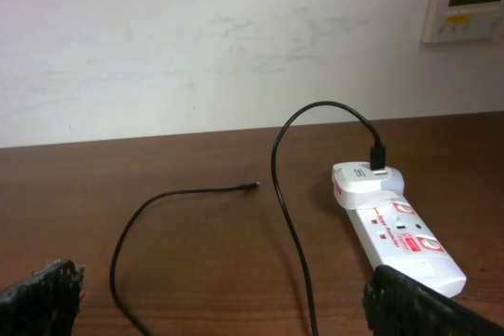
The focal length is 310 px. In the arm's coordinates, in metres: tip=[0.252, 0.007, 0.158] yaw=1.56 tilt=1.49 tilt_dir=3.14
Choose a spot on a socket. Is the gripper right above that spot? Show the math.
Socket: pixel (396, 231)
Going straight down, the gripper lands: below the image
Gap right in the image ≈ 0.154 m
Gap up in the image ≈ 0.169 m
Image right, in the arm's axes = (cos(yaw), sin(yaw)) = (cos(1.56), sin(1.56)) = (0.011, 1.000)
Image up, in the arm's axes = (-sin(yaw), cos(yaw)) = (-1.000, 0.011)
Move = gap right × image right + gap up × image up = 0.154 × (0.011, 1.000) + 0.169 × (-1.000, 0.011) = (-0.167, 0.156) m
New position = tip + move = (0.252, 0.007) + (-0.167, 0.156) = (0.085, 0.163) m
Distance to move = √((-0.167)² + 0.156²) = 0.229 m
Lined up (within 0.02 m)? 0.229 ≥ 0.02, so no
